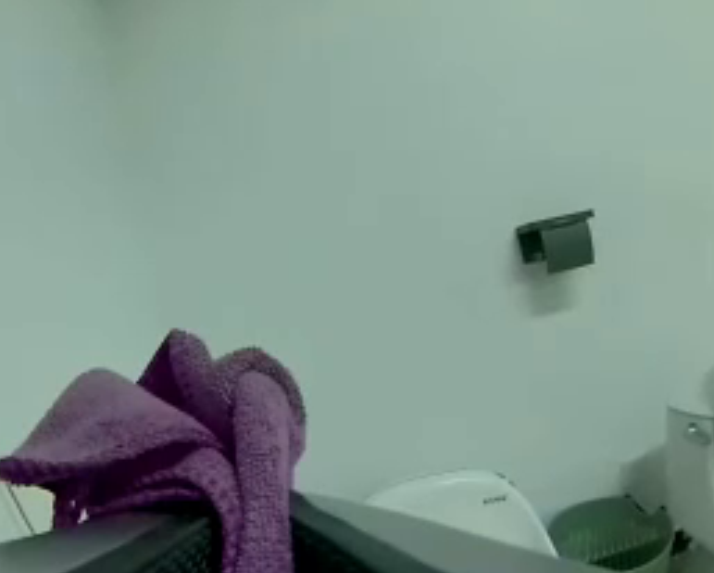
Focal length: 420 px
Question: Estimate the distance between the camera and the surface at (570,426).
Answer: 115.0 centimetres

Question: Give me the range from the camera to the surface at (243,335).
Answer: 114.8 centimetres

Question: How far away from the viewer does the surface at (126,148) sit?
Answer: 113.7 centimetres

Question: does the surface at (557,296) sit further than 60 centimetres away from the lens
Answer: yes

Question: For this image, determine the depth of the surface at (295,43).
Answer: 114.9 centimetres

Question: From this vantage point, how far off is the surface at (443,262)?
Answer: 115.2 centimetres

